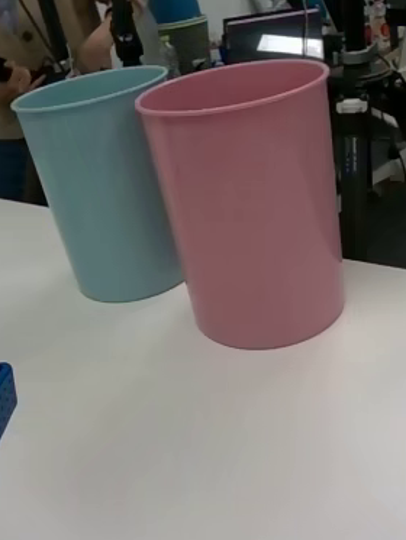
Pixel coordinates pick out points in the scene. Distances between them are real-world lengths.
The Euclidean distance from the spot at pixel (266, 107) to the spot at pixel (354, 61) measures 43.6 cm.
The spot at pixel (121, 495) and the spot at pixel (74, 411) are 10.2 cm apart.
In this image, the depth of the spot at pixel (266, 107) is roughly 40.1 cm.
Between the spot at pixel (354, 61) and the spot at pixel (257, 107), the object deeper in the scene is the spot at pixel (354, 61).
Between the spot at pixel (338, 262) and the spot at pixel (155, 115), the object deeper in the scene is the spot at pixel (338, 262).
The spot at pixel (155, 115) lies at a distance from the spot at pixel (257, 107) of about 8.2 cm.
